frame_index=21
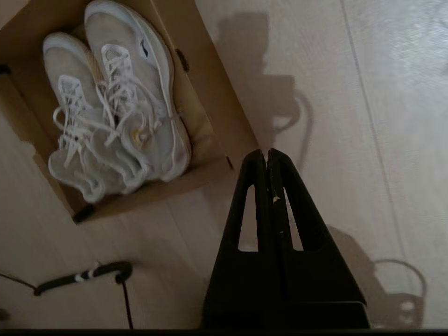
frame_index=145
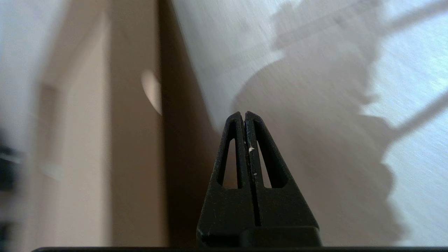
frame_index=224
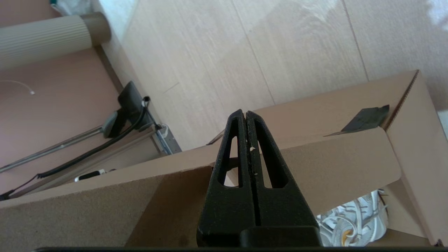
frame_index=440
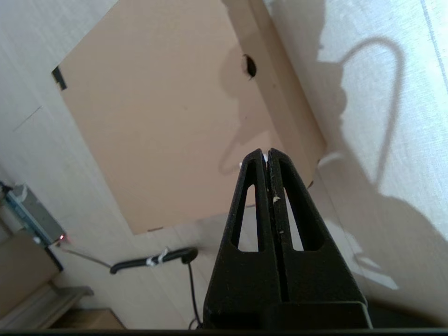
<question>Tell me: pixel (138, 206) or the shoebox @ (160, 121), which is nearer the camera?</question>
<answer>the shoebox @ (160, 121)</answer>
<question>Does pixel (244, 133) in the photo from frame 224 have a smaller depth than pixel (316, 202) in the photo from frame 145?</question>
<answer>yes</answer>
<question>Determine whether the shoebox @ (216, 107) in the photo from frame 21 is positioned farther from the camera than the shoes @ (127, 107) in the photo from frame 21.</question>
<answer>no</answer>
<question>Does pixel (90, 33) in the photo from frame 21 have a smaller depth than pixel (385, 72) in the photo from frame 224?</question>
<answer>no</answer>
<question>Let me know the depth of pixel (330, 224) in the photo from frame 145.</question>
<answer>16.7 centimeters</answer>
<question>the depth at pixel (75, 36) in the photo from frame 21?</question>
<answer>52.3 centimeters</answer>
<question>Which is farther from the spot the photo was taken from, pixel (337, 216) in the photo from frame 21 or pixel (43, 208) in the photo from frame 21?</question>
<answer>pixel (43, 208) in the photo from frame 21</answer>
